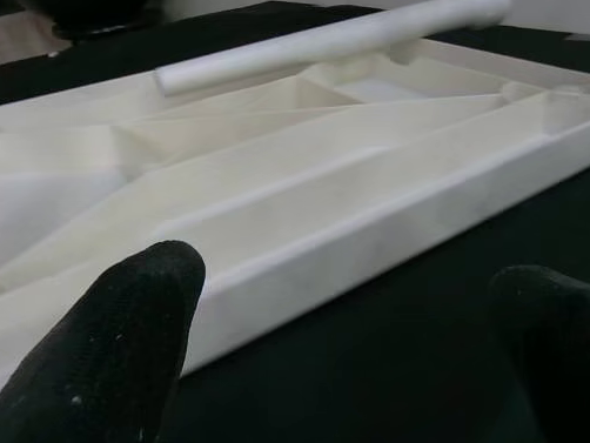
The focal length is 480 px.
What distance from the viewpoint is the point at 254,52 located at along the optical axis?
0.45 m

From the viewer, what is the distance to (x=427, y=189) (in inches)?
9.53

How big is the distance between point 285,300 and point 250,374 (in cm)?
3.4

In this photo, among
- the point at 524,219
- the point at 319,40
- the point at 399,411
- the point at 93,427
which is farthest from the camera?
the point at 319,40

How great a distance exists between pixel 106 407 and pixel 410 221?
0.19 m

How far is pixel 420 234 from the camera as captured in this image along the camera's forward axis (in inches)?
9.75

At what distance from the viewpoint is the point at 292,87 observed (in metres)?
0.44

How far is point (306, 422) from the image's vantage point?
0.19 m

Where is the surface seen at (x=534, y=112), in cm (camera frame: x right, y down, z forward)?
(16.7, -7.6, 33.0)

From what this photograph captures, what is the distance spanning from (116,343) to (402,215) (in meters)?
0.18

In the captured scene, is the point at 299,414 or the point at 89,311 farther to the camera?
the point at 299,414

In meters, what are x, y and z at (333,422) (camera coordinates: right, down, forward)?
(0.015, 0.074, 0.184)

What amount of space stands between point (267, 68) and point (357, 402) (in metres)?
0.35

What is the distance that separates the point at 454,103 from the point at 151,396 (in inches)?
12.85

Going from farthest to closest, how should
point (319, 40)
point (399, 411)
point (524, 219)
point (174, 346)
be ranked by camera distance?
point (319, 40) > point (524, 219) > point (399, 411) > point (174, 346)

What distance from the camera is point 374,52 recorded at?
504mm

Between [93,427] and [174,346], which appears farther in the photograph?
[174,346]

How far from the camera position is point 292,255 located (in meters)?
0.21

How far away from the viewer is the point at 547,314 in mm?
82

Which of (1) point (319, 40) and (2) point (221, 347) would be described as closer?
(2) point (221, 347)

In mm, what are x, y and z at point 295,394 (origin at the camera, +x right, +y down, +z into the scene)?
(1, 68, 196)

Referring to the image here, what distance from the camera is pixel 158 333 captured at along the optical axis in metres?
0.08
